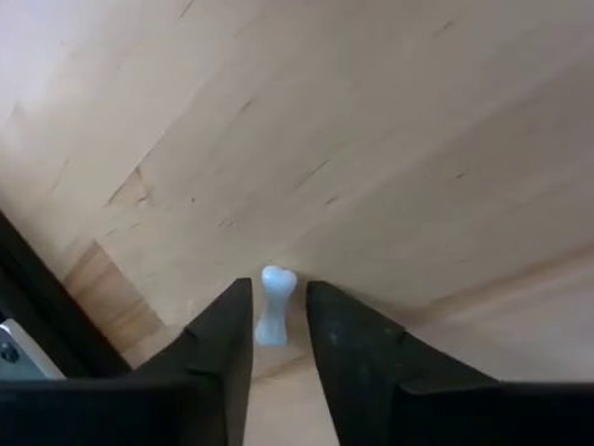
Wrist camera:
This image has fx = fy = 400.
Q1. From the hand camera, give the small white bone's vertical offset from the gripper centerline.
A1. 0.005 meters down in the tool frame.

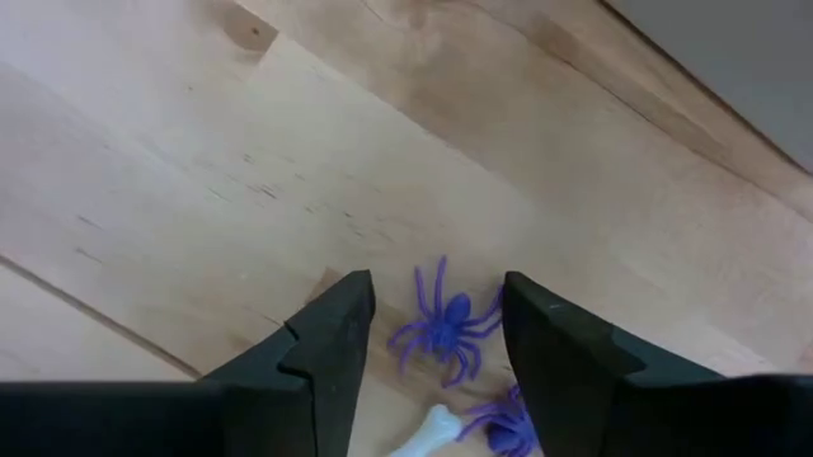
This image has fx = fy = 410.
Q2. From the hand camera, give the purple spider at pixel (443, 325)'s vertical offset from the gripper centerline.
A2. 0.008 meters down in the tool frame.

